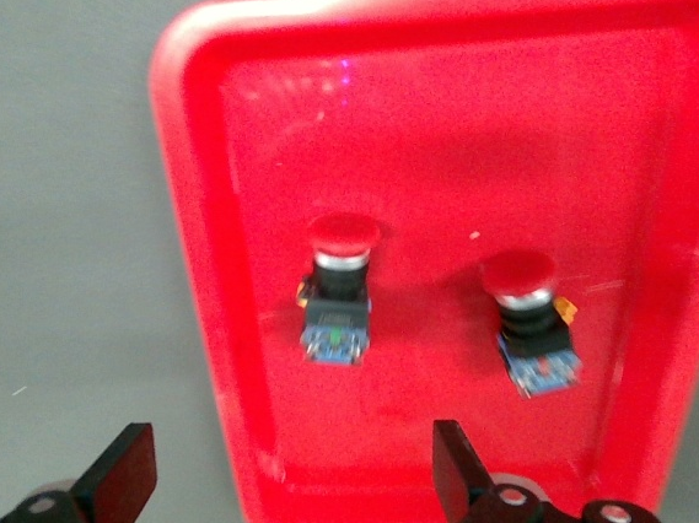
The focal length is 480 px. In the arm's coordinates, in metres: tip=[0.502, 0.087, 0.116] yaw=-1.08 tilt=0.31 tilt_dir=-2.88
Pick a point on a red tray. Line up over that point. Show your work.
Red tray: pixel (489, 114)
Where the gripper would land: (316, 333)
Offset right in the image ≈ 0.083 m
Offset up in the image ≈ 0.103 m
Image right, in the arm's axes = (cos(yaw), sin(yaw)) = (cos(-1.08), sin(-1.08)) = (0.471, -0.882)
Image up, in the arm's axes = (-sin(yaw), cos(yaw)) = (0.882, 0.471)
Move = offset right × image right + offset up × image up = 0.083 × (0.471, -0.882) + 0.103 × (0.882, 0.471) = (0.130, -0.025) m
Goal = tip + move = (0.502, 0.087) + (0.130, -0.025) = (0.632, 0.062) m
Distance to move = √(0.130² + (-0.025)²) = 0.132 m
Already lined up (within 0.02 m)? 0.132 ≥ 0.02, so no
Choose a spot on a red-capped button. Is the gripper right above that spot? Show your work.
Red-capped button: pixel (339, 233)
Where the gripper would land: (316, 333)
Offset right in the image ≈ 0.012 m
Offset up in the image ≈ 0.047 m
Image right, in the arm's axes = (cos(yaw), sin(yaw)) = (cos(-1.08), sin(-1.08)) = (0.471, -0.882)
Image up, in the arm's axes = (-sin(yaw), cos(yaw)) = (0.882, 0.471)
Move = offset right × image right + offset up × image up = 0.012 × (0.471, -0.882) + 0.047 × (0.882, 0.471) = (0.047, 0.012) m
Goal = tip + move = (0.502, 0.087) + (0.047, 0.012) = (0.549, 0.099) m
Distance to move = √(0.047² + 0.012²) = 0.049 m
Lined up (within 0.02 m)? 0.049 ≥ 0.02, so no
